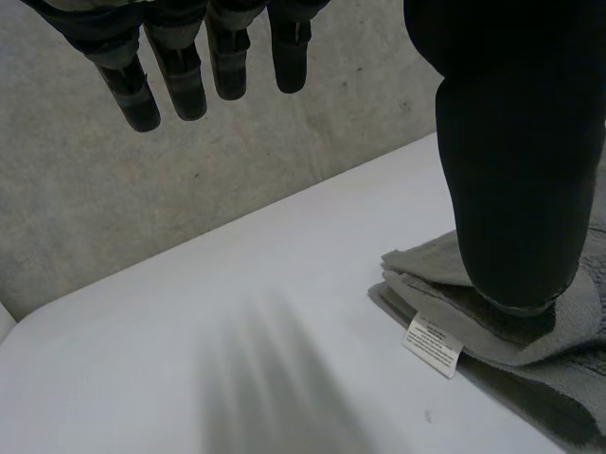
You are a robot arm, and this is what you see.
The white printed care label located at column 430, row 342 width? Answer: About 0.9 inches.
